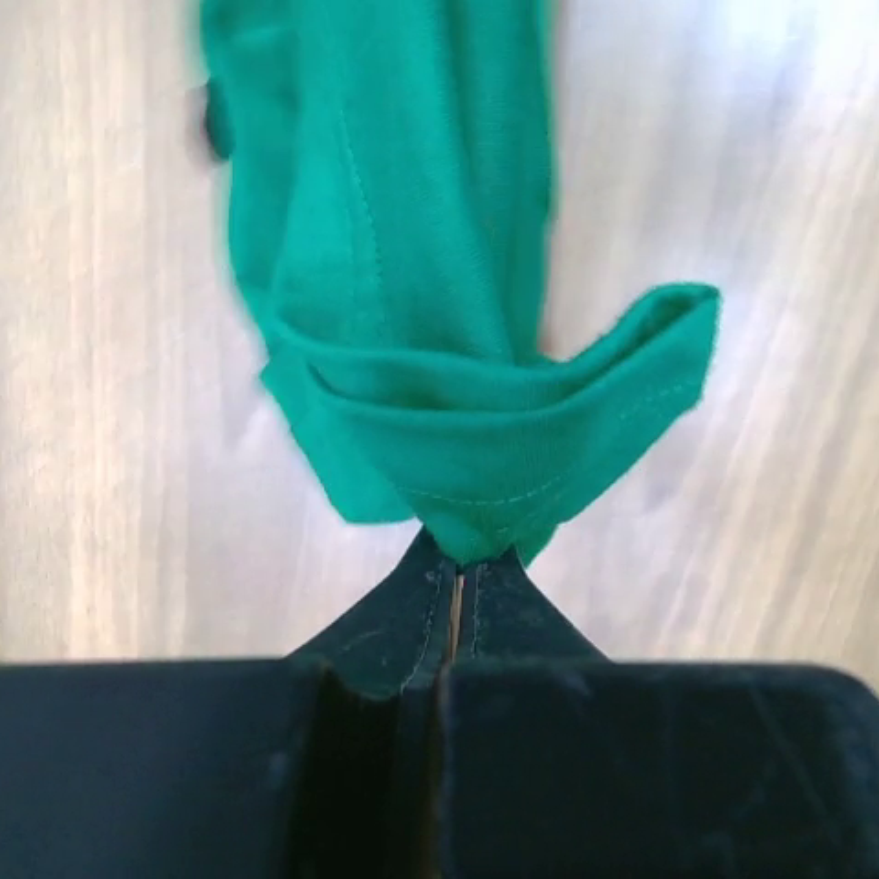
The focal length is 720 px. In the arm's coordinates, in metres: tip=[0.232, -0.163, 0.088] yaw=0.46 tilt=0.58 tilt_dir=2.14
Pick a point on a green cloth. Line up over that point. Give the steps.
Green cloth: at (385, 127)
Where the gripper would land: (497, 424)
Gap right in the picture ≈ -0.026 m
Gap up in the picture ≈ 0.083 m
Picture right, in the arm's axes = (cos(yaw), sin(yaw)) = (cos(0.46), sin(0.46)) = (0.896, 0.444)
Picture up, in the arm's axes = (-sin(yaw), cos(yaw)) = (-0.444, 0.896)
Move = gap right * picture right + gap up * picture up = -0.026 * (0.896, 0.444) + 0.083 * (-0.444, 0.896) = (-0.060, 0.063) m
Target = tip + move = (0.232, -0.163) + (-0.060, 0.063) = (0.172, -0.100) m
Distance to move = sqrt((-0.060)^2 + 0.063^2) = 0.087 m
Lined up to begin with (within 0.02 m)? 0.087 >= 0.02, so no
